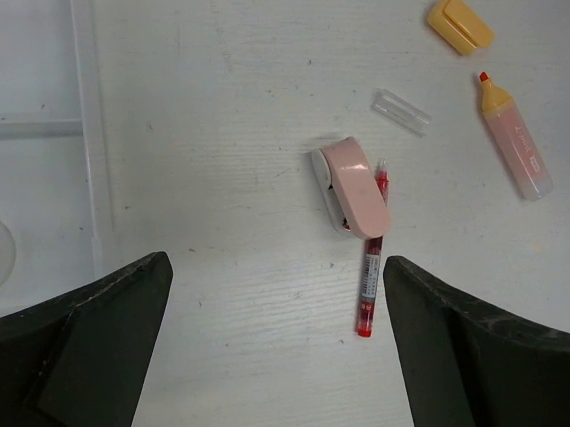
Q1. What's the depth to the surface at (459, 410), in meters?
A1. 0.084m from the camera.

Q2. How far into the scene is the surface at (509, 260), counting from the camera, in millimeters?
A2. 300mm.

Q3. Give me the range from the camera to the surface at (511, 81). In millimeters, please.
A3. The camera is 294mm from the surface at (511, 81).

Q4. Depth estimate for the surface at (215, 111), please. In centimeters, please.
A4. Roughly 25.2cm from the viewpoint.

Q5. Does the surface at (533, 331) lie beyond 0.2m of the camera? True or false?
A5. false

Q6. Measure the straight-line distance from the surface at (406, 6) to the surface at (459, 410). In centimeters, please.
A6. My estimate is 27.3cm.

